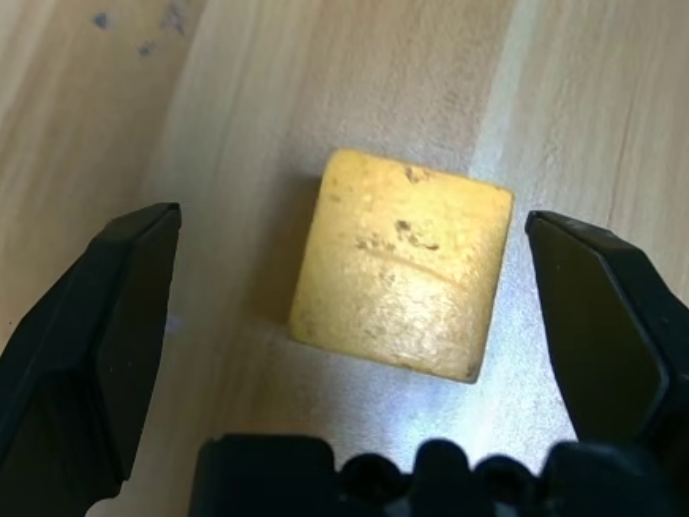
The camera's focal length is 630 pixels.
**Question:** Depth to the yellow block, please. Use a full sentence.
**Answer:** The yellow block sits 12.5 cm from the camera.

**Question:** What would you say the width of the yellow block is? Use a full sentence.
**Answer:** The width of the yellow block is 3.8 cm.

